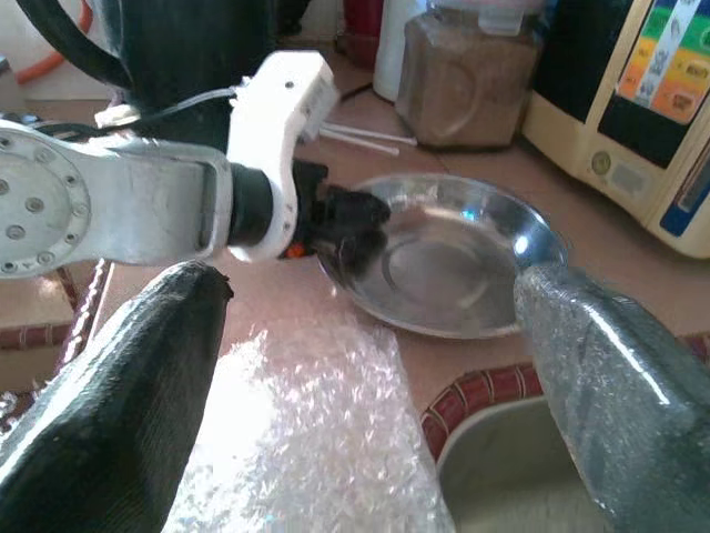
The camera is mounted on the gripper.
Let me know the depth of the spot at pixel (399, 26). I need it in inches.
20.4
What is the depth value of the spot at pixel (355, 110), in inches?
21.7
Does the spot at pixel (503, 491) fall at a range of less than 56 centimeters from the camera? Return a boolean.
true
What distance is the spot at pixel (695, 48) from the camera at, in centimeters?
28.8
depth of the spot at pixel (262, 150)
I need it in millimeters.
249
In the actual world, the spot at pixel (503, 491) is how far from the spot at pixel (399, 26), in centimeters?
48.8
